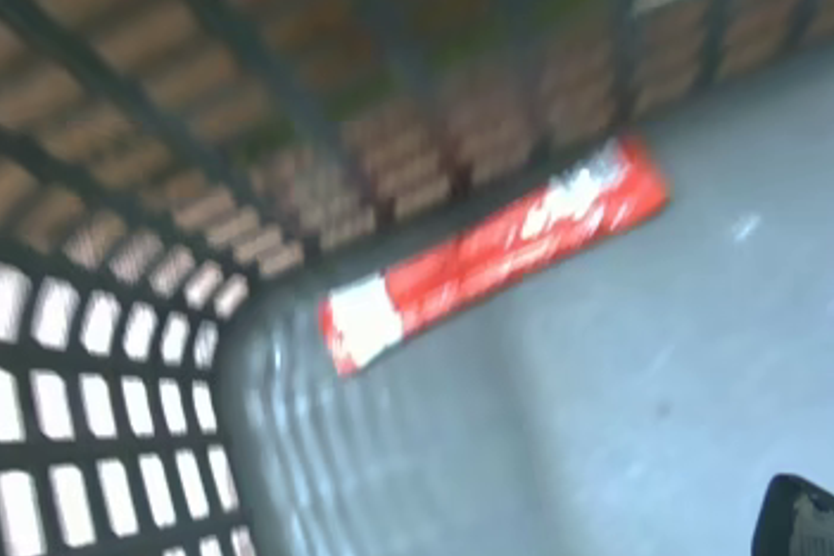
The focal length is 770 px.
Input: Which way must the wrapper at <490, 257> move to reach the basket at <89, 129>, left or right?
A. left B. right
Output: A
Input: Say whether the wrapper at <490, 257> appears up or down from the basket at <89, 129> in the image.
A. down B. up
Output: A
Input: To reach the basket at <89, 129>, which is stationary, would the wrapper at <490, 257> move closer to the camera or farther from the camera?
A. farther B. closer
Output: B
